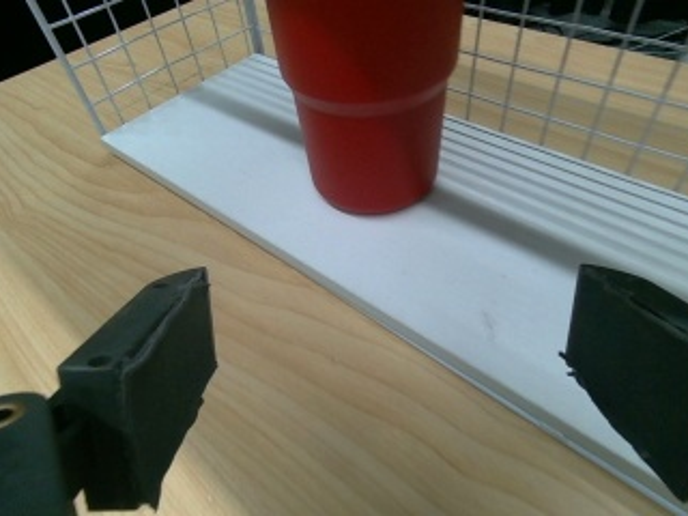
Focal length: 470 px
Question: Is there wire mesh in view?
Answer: Yes, behind the board.

Question: How far is the red cup at (368, 95) from the point at (196, 469)? Report lengths in mm. Number only.
Answer: 167

Question: Depth comparison between the point at (155, 222) and the red cup at (368, 95): which is farther?
Answer: point at (155, 222)

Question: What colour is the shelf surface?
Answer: White

Question: How far does the point at (504, 69) lie from the point of view of this shot? Report lengths in mm. Number only.
Answer: 375

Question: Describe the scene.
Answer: A red tapered cup stands on a white board with wire mesh along its edges, resting on a light wood-grain surface. Dark gripper fingers reach in from the left and right sides of the view.

